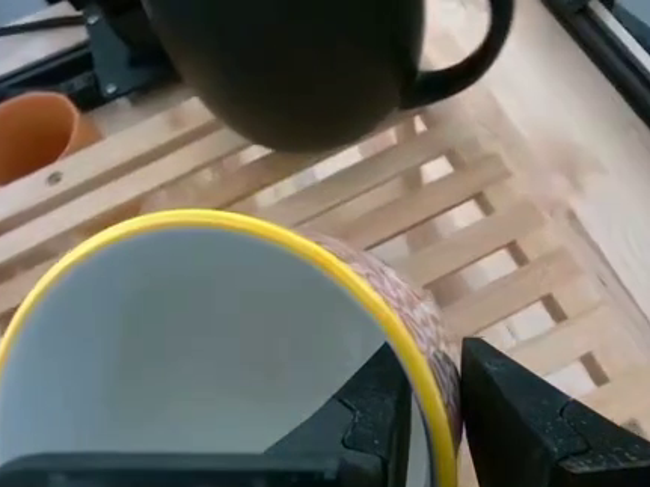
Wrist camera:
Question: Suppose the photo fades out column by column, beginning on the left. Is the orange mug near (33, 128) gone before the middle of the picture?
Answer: yes

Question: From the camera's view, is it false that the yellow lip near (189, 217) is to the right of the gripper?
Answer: yes

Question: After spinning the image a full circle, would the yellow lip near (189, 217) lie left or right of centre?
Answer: left

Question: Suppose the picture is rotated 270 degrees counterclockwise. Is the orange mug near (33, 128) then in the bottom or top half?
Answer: top

